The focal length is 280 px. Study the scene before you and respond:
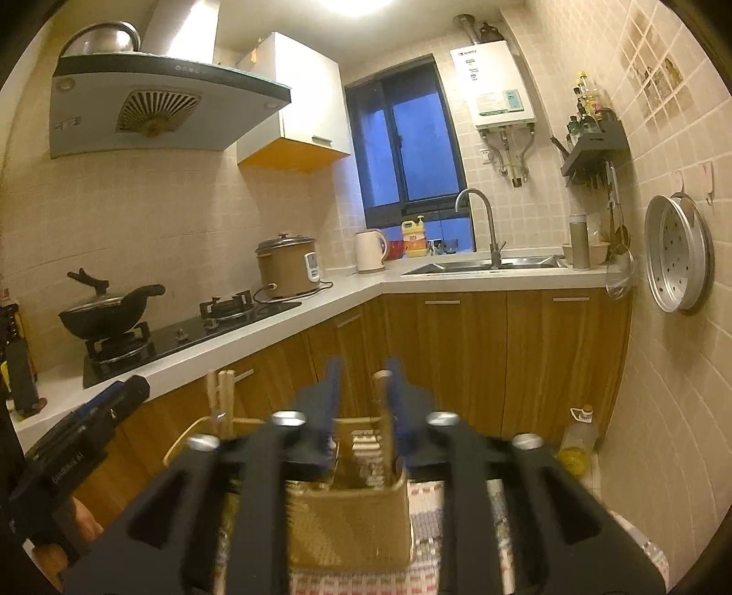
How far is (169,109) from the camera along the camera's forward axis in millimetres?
628

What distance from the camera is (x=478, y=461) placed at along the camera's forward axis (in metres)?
0.058

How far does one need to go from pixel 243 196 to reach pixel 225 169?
17.1cm

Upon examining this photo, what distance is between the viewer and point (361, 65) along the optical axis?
1.511 m

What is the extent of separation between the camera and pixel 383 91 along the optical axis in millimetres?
1560

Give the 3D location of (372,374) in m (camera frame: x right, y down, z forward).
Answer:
(0.026, 0.309, 1.128)

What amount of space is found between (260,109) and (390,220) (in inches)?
43.96

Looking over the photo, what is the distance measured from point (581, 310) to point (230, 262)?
147.3 cm

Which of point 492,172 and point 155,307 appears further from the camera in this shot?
point 492,172

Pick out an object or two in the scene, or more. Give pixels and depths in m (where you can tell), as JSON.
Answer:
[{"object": "basket", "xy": [357, 526], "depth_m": 0.141}, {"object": "hood", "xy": [151, 110]}, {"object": "light wooden stick", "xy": [384, 411]}, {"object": "chopsticks", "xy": [219, 398], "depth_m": 0.208}]

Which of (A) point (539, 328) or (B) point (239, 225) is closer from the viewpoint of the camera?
(A) point (539, 328)

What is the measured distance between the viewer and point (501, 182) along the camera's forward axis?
1311 millimetres

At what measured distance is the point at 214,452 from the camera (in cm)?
6.1

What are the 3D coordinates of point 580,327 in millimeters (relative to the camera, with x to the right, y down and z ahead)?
(771, 103, 794)

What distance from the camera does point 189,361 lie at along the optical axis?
0.507 meters

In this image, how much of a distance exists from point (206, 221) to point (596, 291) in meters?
1.588

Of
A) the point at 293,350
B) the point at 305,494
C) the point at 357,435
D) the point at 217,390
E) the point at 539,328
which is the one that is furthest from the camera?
the point at 539,328

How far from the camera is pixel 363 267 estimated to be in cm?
160.0
